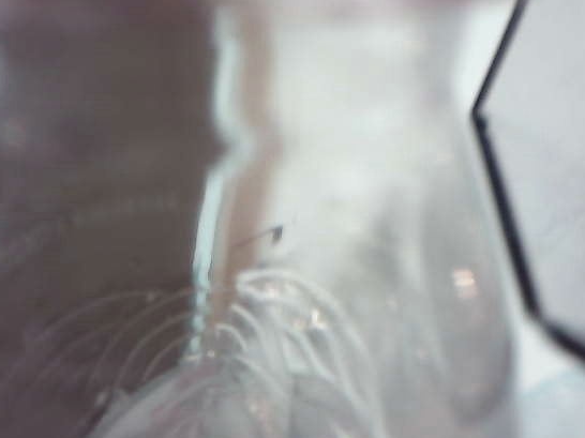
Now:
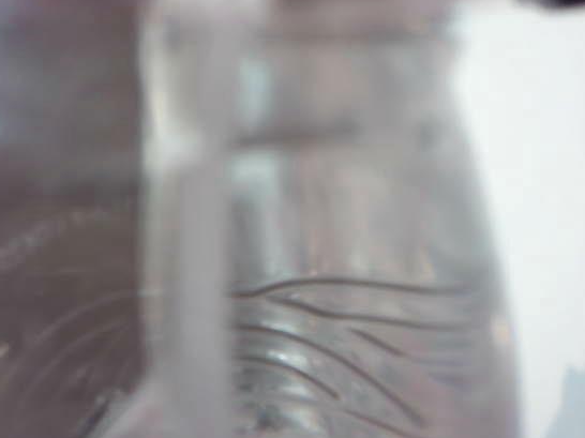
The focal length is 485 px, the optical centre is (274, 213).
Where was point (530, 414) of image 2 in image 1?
out of view
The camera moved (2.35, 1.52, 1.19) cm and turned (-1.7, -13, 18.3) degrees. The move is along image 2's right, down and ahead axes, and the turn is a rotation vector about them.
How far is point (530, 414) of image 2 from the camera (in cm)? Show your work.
Same point in image 1: out of view, so can't triangulate
Estimated depth ≈ 18.7 cm
